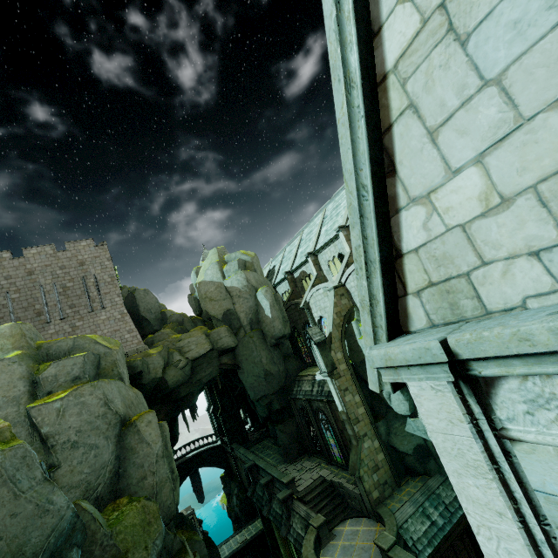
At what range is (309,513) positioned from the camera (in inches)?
781

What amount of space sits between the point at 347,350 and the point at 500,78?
22.3 metres

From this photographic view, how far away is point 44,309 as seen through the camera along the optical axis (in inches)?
969

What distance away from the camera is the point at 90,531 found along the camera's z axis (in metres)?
9.93

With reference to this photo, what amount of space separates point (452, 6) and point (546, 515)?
3278mm

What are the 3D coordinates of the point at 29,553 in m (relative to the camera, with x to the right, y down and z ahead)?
(-6.23, 6.83, 6.95)

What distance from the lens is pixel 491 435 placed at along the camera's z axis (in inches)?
73.9

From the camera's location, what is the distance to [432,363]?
197 cm

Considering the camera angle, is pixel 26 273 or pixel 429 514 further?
pixel 26 273

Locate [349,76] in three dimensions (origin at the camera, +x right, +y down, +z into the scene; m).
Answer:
(0.57, -1.65, 2.27)

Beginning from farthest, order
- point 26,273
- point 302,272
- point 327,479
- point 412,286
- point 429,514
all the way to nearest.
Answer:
point 302,272 → point 26,273 → point 327,479 → point 429,514 → point 412,286

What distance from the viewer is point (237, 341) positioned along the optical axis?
28.9 meters

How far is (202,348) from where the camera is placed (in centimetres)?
2641

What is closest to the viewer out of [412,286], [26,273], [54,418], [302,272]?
[412,286]

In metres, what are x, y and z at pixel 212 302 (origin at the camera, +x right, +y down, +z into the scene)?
(-7.31, 2.53, 30.58)

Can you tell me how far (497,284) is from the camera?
189 centimetres

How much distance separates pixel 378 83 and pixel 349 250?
24.1 meters

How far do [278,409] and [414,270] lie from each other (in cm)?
2974

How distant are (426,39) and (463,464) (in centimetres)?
298

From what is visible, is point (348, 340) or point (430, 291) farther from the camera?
point (348, 340)

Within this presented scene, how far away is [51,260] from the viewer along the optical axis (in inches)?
1025

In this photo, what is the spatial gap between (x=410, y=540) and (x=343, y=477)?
6.08 meters
